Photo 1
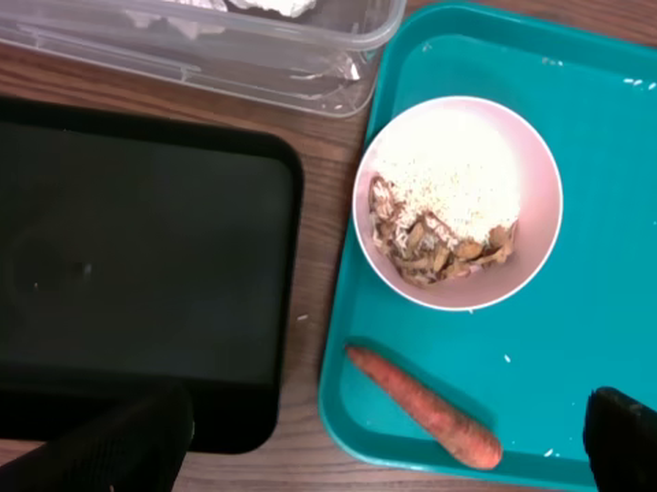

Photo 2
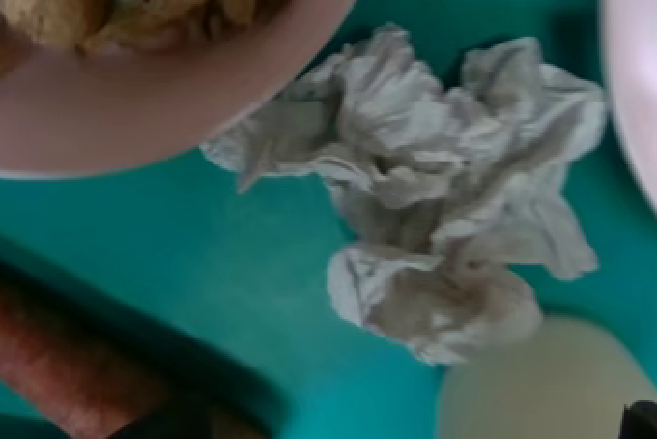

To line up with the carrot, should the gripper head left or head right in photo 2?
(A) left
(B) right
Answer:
(A)
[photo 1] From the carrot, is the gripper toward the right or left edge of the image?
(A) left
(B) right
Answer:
(A)
